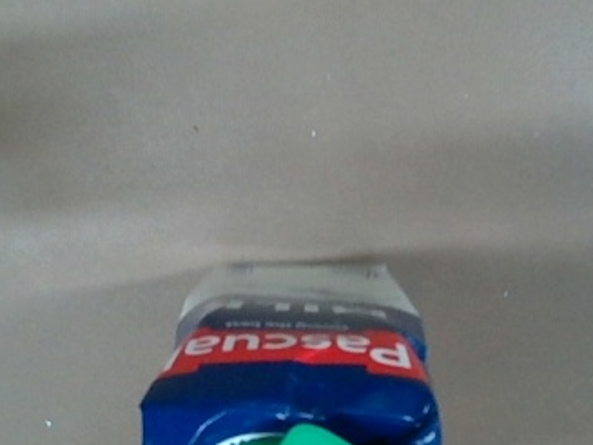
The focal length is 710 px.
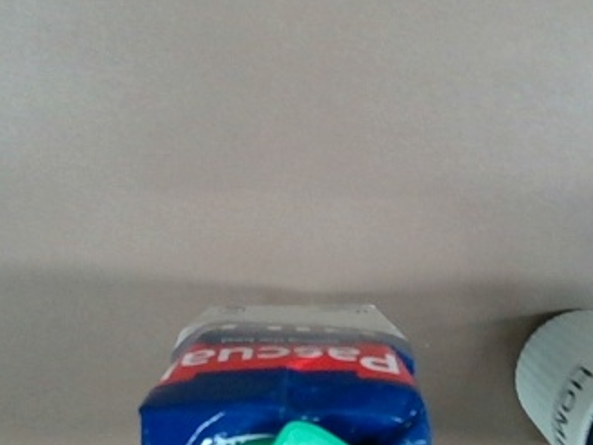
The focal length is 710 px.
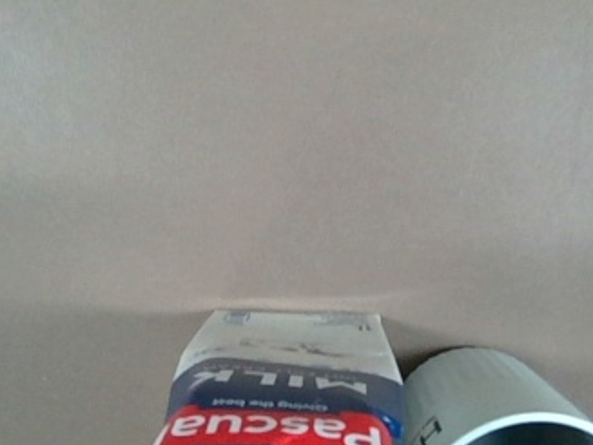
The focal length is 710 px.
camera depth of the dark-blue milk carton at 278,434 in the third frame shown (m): 0.161
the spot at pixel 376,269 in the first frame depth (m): 0.306
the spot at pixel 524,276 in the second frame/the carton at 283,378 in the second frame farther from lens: spot at pixel 524,276 in the second frame
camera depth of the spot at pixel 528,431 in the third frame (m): 0.306
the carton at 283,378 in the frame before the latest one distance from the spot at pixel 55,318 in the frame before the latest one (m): 0.286
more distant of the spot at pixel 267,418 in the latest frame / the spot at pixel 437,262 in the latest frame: spot at pixel 437,262 in the latest frame
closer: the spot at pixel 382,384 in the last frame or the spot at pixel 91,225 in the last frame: spot at pixel 382,384 in the last frame
